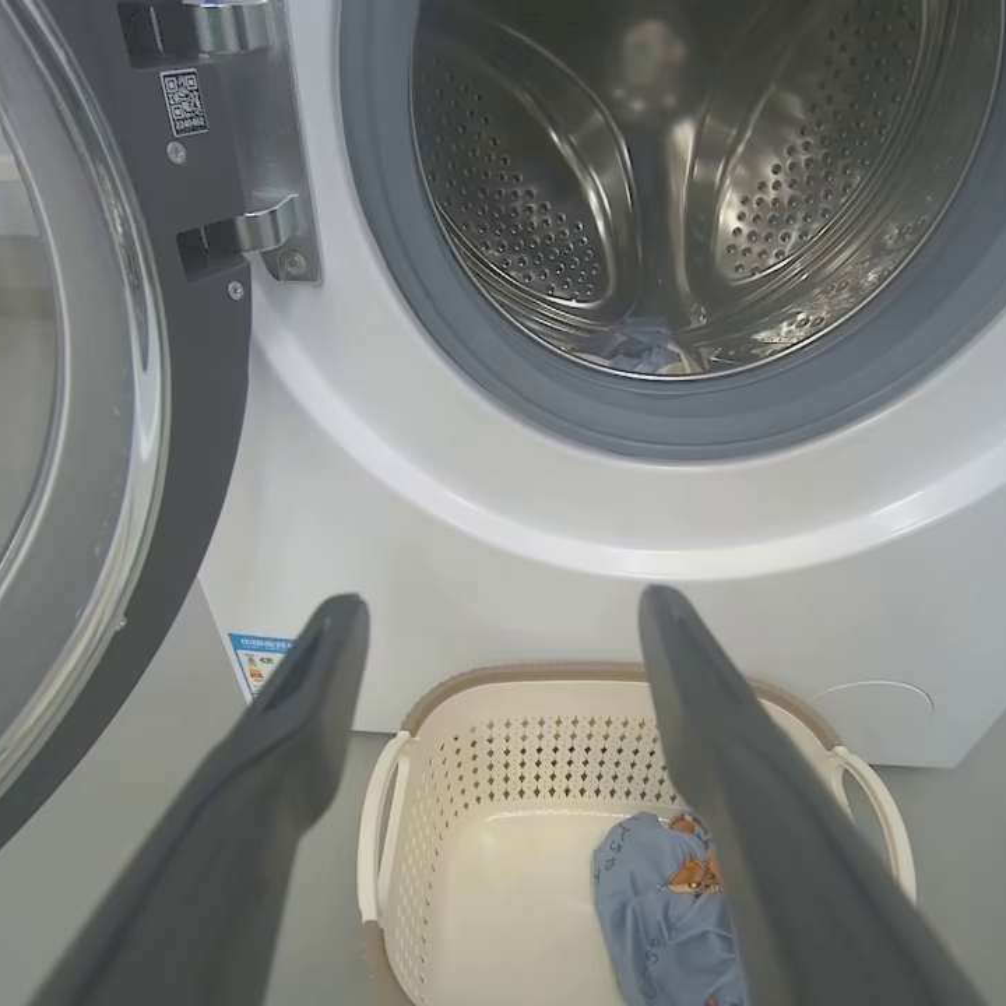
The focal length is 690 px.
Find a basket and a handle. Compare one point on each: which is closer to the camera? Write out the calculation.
Basket: at (519, 763), depth ≈ 50.3 cm
Handle: at (376, 840), depth ≈ 36.2 cm
Compare the depths: 36.2 < 50.3
Closer to the camera: handle
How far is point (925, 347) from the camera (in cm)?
33.6
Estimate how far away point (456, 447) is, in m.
0.386
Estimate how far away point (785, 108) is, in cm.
54.4
